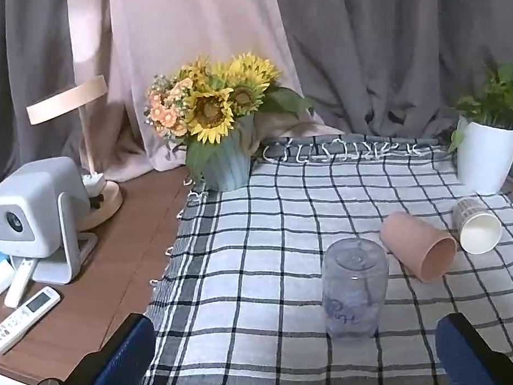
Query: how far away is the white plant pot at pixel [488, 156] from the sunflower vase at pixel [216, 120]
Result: About 52.2 centimetres apart.
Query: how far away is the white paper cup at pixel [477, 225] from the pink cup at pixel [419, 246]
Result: About 13.5 centimetres apart.
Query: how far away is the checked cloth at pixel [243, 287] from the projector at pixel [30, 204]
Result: About 34.8 centimetres apart.
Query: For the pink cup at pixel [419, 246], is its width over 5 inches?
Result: No.
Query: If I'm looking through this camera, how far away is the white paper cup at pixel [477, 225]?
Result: The white paper cup at pixel [477, 225] sits about 48.6 centimetres away.
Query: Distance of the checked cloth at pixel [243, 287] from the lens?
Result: Around 47.5 centimetres.
